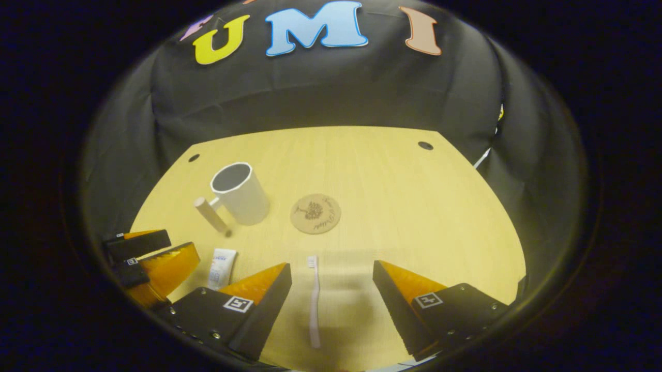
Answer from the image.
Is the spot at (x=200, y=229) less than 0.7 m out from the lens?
yes

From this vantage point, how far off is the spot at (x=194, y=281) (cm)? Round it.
Somewhere near 20 cm.

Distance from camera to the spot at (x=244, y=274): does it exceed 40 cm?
no

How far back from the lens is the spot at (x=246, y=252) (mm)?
Estimated at 252 mm.

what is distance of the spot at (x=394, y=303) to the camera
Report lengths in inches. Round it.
About 4 in from the camera.

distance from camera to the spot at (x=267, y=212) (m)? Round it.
Maybe 0.30 m.

